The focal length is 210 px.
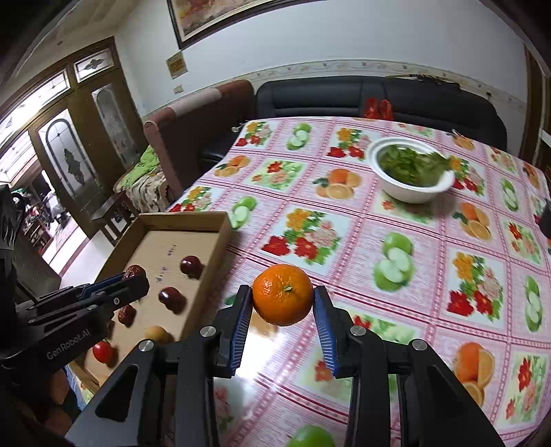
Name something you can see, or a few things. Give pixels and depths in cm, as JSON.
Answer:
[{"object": "fruit-print tablecloth", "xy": [430, 268], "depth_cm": 20.5}, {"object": "black sofa", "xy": [396, 96], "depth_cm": 91.9}, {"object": "mandarin orange", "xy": [282, 299], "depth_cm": 10.8}, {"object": "box", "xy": [220, 241], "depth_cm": 26.7}]

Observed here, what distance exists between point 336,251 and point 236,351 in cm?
20.2

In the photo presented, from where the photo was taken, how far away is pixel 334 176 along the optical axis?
36.0 centimetres

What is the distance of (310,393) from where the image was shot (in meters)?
0.150

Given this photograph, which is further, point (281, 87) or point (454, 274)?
point (281, 87)

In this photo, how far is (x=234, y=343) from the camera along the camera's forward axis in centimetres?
7.3

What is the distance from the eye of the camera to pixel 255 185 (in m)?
0.383

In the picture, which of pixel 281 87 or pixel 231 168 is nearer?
pixel 231 168

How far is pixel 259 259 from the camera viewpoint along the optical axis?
270 mm

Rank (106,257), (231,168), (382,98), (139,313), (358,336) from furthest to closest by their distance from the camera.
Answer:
(106,257)
(382,98)
(231,168)
(139,313)
(358,336)

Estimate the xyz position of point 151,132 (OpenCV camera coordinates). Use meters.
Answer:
(-0.800, -0.641, 1.003)

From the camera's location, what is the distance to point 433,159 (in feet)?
0.765

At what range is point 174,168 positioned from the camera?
1188 millimetres

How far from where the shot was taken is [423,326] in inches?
6.54

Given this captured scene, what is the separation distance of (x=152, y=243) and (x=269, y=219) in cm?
21.2

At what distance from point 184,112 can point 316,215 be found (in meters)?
1.259

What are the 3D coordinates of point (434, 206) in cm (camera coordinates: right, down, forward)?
(23.9, -4.7, 26.5)

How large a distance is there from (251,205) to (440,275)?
29.8 cm
